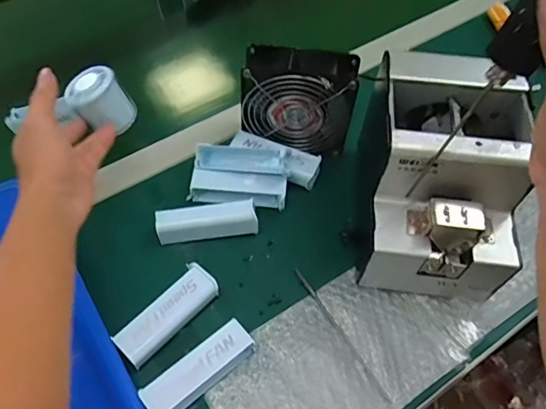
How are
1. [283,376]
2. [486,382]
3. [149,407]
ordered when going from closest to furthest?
1. [149,407]
2. [283,376]
3. [486,382]

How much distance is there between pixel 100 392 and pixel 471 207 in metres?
0.345

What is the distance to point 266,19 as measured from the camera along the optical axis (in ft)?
4.137

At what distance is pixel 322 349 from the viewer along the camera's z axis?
436mm

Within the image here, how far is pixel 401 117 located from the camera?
1.614ft

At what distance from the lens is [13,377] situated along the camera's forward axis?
0.938ft

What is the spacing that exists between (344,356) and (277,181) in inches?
7.45

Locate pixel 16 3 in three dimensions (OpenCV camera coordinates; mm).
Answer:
(-628, -494, 1156)

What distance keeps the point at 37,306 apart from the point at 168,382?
0.126 meters

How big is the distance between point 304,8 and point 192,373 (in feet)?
3.473

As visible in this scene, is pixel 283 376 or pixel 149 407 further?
pixel 283 376

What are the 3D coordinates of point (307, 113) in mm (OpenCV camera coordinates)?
(37, -97, 517)

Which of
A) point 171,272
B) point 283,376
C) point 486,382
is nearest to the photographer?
point 283,376

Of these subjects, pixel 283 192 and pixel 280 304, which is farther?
pixel 283 192

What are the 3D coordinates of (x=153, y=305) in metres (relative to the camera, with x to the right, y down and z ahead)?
(-0.108, 0.092, 0.432)

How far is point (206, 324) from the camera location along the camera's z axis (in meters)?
0.449

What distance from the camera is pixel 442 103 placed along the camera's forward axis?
0.452 meters

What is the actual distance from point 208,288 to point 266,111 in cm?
20.3

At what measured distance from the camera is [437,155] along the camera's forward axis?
38.6 cm

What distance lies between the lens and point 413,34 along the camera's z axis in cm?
46.4

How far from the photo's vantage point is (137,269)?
0.474m

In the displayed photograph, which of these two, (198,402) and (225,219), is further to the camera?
(225,219)

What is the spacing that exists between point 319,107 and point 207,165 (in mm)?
135
